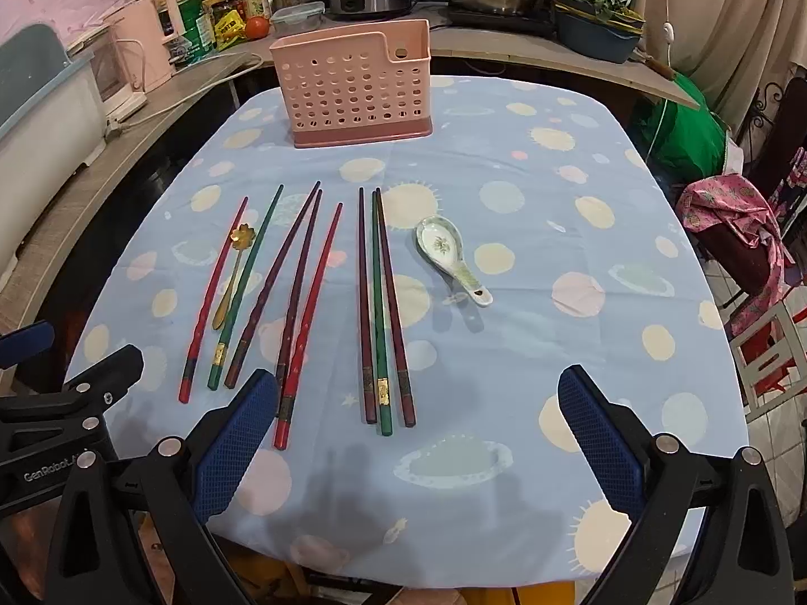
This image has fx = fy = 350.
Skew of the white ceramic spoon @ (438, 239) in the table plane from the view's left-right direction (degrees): 77 degrees
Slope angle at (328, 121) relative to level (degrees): 88 degrees
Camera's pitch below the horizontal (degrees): 58 degrees
